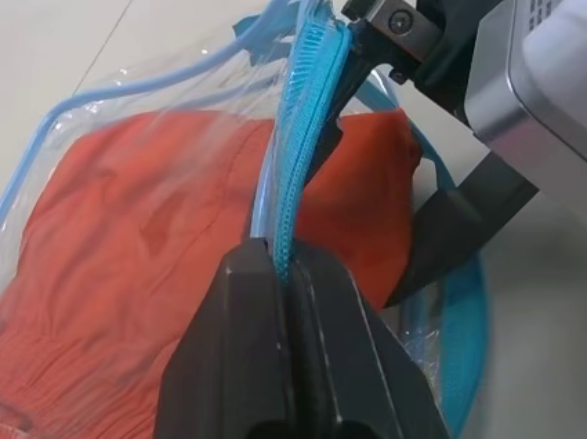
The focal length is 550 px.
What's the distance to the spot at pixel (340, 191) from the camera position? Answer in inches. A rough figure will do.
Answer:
The depth is 7in.
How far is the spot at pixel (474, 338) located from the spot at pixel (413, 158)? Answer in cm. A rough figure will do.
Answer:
I get 6cm.
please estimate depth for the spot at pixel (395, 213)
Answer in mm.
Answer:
The camera is 180mm from the spot at pixel (395, 213).
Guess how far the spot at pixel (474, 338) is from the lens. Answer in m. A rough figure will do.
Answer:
I'd say 0.18m.
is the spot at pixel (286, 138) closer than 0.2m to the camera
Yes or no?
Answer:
Yes.
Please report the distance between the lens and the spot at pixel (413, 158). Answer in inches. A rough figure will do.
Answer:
8in from the camera.
